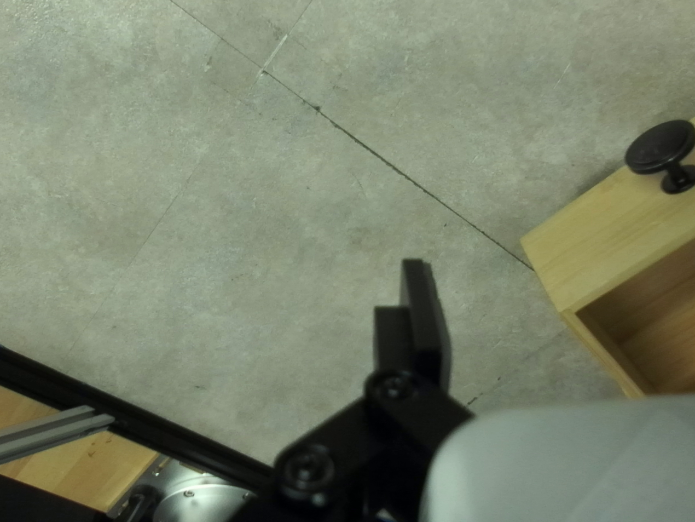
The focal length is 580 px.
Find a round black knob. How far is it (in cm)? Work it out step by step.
Location: (662, 146)
Edge pixels: (659, 123), (665, 192)
Apparent size = √((665 − 659)² + (192 − 123)²) = 69 px
True size ≈ 3.2 cm
Depth = focal length × true size / apparent size = 580 × 3.2 / 69 = 26.9 cm
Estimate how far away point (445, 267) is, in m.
0.44
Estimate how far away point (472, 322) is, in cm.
46.7
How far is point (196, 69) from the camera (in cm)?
35.1
